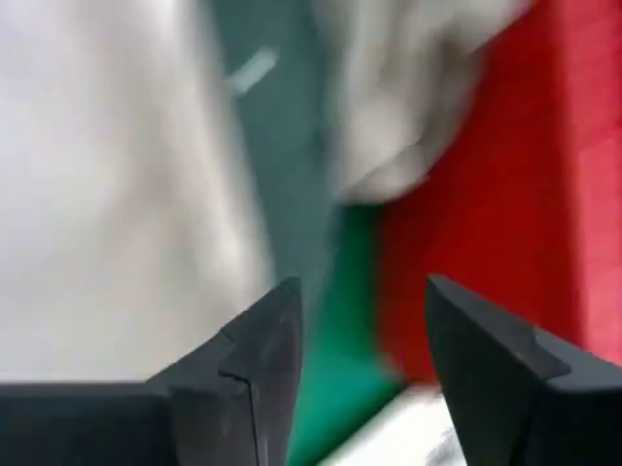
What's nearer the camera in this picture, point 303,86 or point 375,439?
Point 303,86.
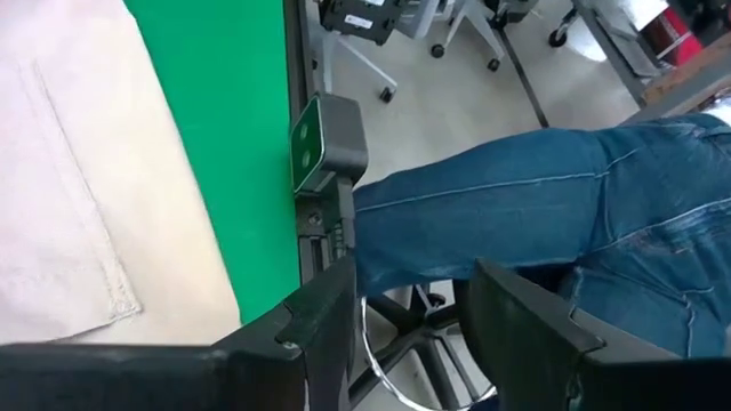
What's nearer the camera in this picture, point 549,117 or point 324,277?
Point 324,277.
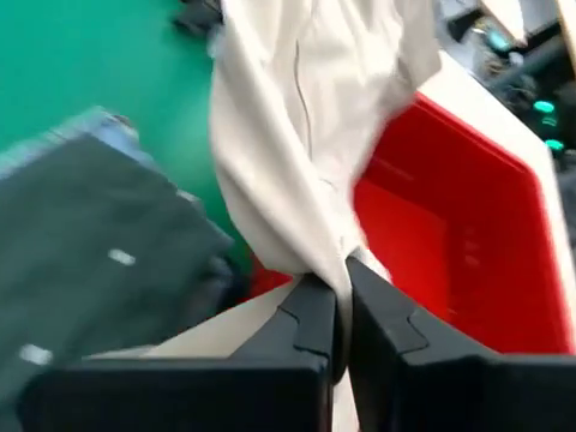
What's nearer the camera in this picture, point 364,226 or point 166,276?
Point 166,276.
